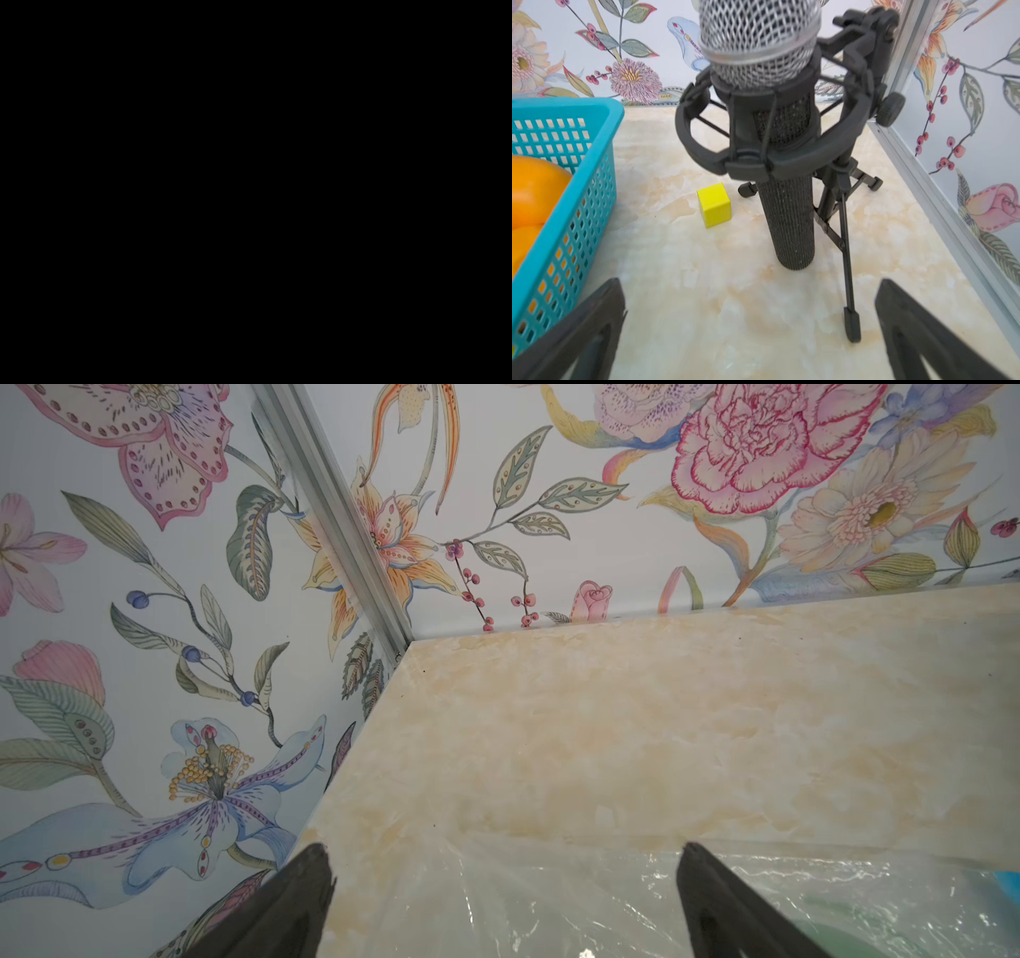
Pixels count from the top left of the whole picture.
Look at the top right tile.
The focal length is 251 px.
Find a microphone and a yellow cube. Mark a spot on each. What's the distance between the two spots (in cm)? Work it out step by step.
Microphone: pixel (758, 14), depth ≈ 9.0 cm
Yellow cube: pixel (713, 205), depth ≈ 25.8 cm
Gap in the image plane ≈ 10.5 cm
Depth gap = 25.8 − 9.0 = 16.8 cm
Distance = √(gap in the image plane² + depth gap²) = √(10.5² + 16.8²) = 19.8 cm
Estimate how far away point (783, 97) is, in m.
0.105
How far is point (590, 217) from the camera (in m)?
0.224
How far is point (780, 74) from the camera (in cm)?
10.1
